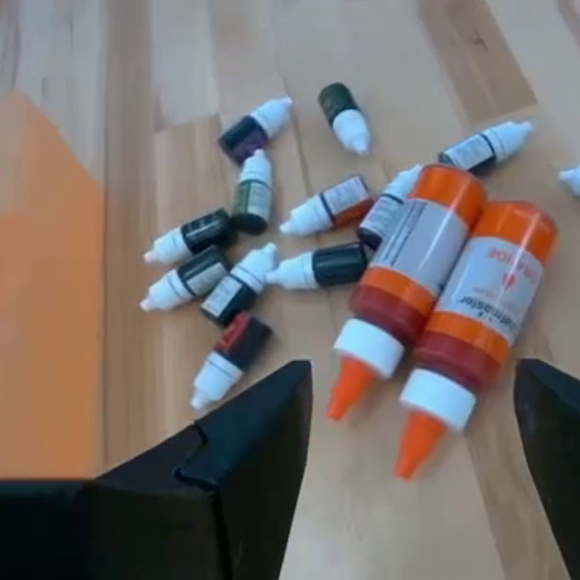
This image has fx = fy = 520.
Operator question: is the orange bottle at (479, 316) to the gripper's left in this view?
no
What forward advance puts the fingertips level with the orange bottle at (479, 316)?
0.088 meters in the pointing direction.
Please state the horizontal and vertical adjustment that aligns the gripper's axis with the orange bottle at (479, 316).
It's 0.032 meters right and 0.020 meters down in the gripper's frame.
